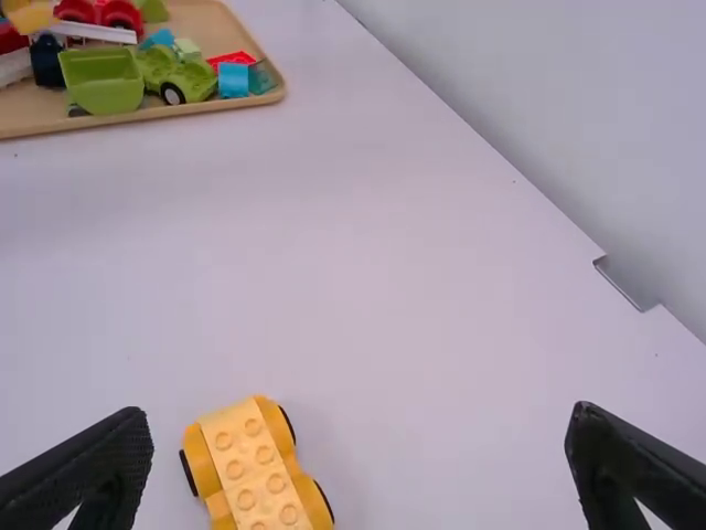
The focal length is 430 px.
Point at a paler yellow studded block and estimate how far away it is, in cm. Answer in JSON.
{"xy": [238, 458], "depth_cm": 22.2}
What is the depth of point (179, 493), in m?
0.242
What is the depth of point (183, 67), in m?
0.462
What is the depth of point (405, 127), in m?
0.517
